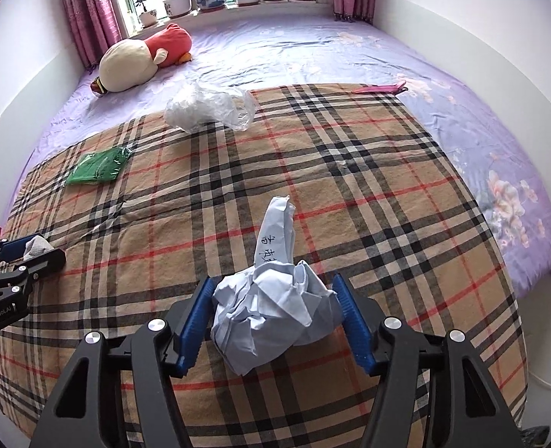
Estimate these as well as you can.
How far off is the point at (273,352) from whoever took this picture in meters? Roughly 0.08 meters from the viewpoint.
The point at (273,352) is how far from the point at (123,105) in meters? Roughly 1.05 meters.
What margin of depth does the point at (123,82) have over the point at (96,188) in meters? That's about 0.59 meters.
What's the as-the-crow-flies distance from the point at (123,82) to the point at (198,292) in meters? Around 1.16 meters.
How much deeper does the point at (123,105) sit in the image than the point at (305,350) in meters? About 0.62 meters further away.
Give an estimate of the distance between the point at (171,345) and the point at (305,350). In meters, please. Roughly 0.07 meters.
